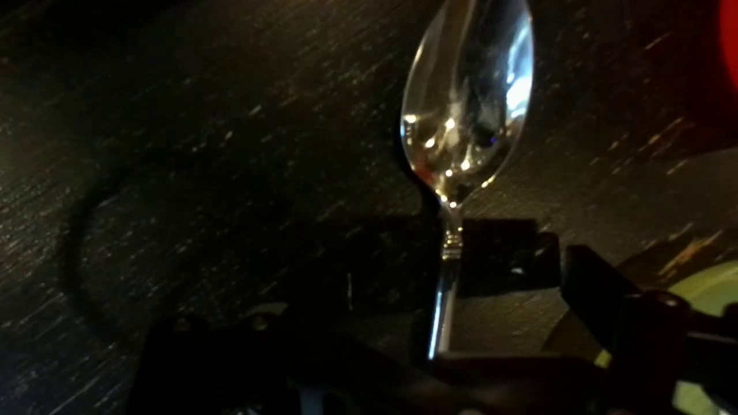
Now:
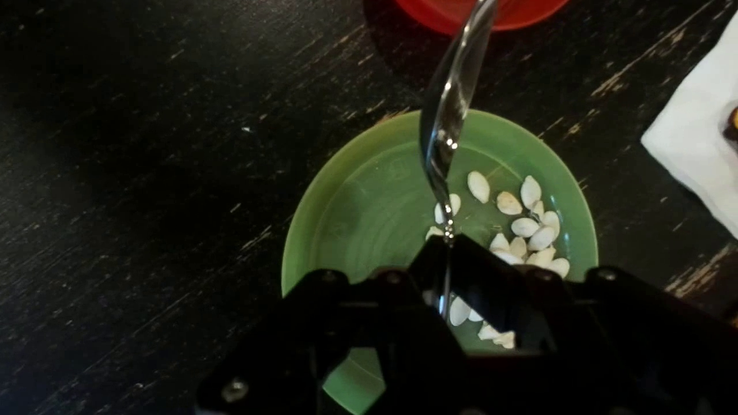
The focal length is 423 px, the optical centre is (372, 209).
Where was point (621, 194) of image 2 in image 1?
out of view
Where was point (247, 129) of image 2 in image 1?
[514, 272]
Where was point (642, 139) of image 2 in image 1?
out of view
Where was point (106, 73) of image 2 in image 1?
[337, 202]
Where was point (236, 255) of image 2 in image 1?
out of view
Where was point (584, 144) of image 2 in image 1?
out of view
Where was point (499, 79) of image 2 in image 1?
out of view
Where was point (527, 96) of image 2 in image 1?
out of view
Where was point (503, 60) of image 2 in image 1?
out of view
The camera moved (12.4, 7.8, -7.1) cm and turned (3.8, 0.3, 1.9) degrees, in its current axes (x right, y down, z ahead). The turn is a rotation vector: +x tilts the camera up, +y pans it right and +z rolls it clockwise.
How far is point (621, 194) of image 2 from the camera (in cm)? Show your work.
Same point in image 1: out of view, so can't triangulate
Depth ≈ 27.8 cm
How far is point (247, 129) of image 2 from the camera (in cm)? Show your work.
Same point in image 1: (514, 272)
Lens distortion: small
Corrected for the turn = (514, 272) rotated by (-3.8, -0.3, -1.9) degrees = (516, 296)
Parallax in x = 516 − 247 = 269 px
Pixels from centre = 516 − 372 = 144 px
Depth = (focal length × move right − pixels from centre × move ahead) / parallax = (423 × 12.4 − 144 × (-7.1)) / 269 = (5245.2 − (-1022.4)) / 269 = 6267.6 / 269 = 23.3 cm
